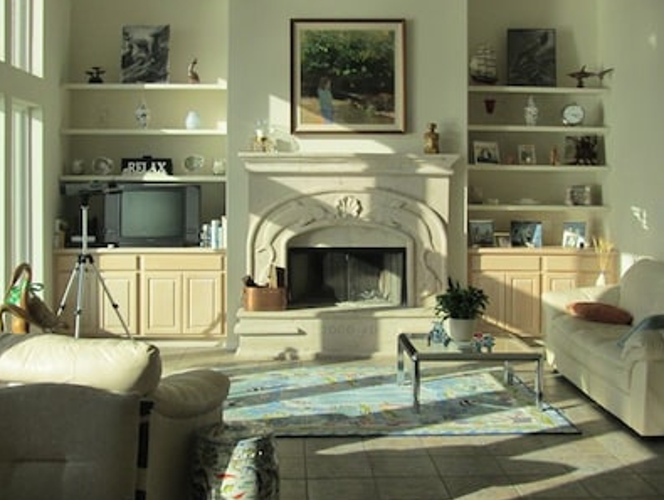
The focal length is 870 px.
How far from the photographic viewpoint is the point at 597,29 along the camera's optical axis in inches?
341

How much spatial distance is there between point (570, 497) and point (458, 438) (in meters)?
1.04

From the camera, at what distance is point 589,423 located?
5657 millimetres

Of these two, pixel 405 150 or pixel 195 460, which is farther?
pixel 405 150

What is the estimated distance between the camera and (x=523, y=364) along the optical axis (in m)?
7.50

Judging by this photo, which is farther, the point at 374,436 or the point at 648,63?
the point at 648,63

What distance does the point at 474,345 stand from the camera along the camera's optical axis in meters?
6.00

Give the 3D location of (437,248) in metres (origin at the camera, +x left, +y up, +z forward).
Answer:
(-0.98, 0.02, 8.07)

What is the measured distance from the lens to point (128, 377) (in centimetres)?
325

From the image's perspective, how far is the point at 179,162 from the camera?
8.68 metres

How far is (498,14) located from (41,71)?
4455 millimetres

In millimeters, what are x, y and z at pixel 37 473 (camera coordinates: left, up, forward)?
(869, -659, 2613)

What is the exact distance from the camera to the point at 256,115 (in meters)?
8.00

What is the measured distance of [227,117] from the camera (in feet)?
26.0

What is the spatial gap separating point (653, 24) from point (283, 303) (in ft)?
13.2

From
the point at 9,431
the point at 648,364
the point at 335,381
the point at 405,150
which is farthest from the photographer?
the point at 405,150

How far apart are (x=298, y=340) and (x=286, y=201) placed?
128cm

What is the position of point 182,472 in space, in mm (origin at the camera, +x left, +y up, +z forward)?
(650, -961, 3839)

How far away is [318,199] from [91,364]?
16.0 ft

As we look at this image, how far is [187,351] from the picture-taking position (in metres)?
8.07

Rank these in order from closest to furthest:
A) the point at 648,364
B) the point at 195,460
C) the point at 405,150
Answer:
the point at 195,460, the point at 648,364, the point at 405,150

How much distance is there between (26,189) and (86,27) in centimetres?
191

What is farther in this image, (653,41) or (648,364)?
(653,41)
